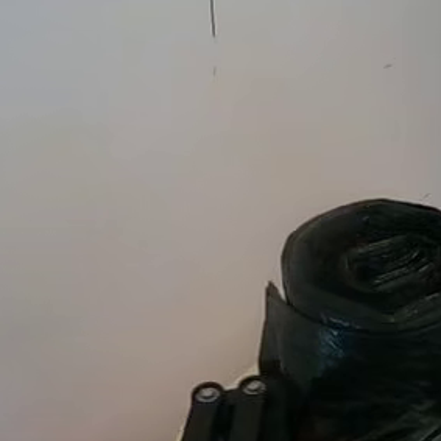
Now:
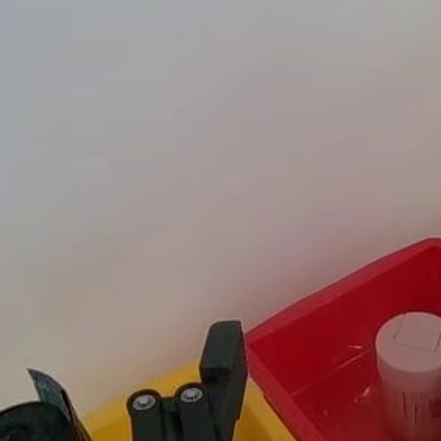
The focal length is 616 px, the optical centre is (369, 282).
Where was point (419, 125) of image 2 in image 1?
[98, 344]
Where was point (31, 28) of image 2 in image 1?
out of view
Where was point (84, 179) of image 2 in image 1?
out of view
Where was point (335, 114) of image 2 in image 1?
out of view
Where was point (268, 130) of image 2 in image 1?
out of view
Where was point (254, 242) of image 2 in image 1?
out of view
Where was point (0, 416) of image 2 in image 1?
out of view
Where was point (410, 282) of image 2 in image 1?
out of view
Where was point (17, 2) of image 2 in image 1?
out of view
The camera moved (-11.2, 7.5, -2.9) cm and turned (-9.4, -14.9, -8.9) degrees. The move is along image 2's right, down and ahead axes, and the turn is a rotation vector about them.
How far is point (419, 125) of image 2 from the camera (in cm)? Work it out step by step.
In image 1: (98, 344)
Lens distortion: small
Corrected for the turn = (98, 344) rotated by (9.4, 14.9, 8.9) degrees = (274, 214)
Parallax in x = 274 − 419 = -145 px
Pixels from centre = 274 − 369 = -95 px
Depth = (focal length × move right − pixels from centre × move ahead) ÷ parallax = (616 × (-11.2) − (-95) × (-2.9)) ÷ (-145) = (-6899.2 − 275.5) ÷ (-145) = -7174.7 ÷ (-145) = 49.5 cm
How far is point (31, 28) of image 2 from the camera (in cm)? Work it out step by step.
In image 1: out of view, so can't triangulate
Estimated depth ≈ 30.4 cm
